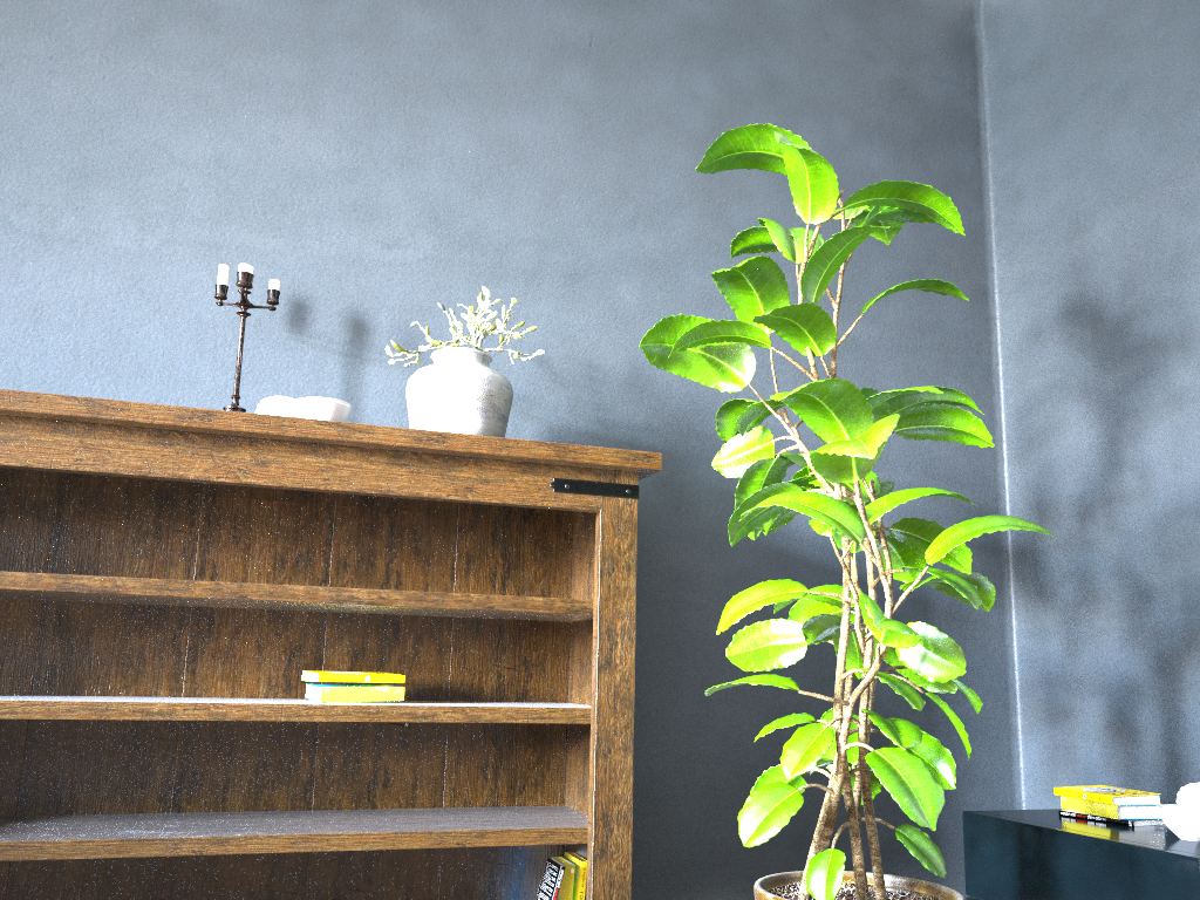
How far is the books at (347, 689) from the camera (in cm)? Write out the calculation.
Edge pixels: (304, 686), (405, 689)
Physical size ≈ 21.9 cm
Apparent size = √((405 - 304)² + (689 - 686)²) = 101 px
Focal length ≈ 1040 px
Depth = focal length · physical size / apparent size = 1040 · 21.9 / 101 = 225.5 cm
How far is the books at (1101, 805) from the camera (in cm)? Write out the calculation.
Edge pixels: (1054, 793), (1161, 804)
Physical size ≈ 24.6 cm
Apparent size = √((1161 - 1054)² + (804 - 793)²) = 108 px
Depth = focal length · physical size / apparent size = 1040 · 24.6 / 108 = 236.9 cm
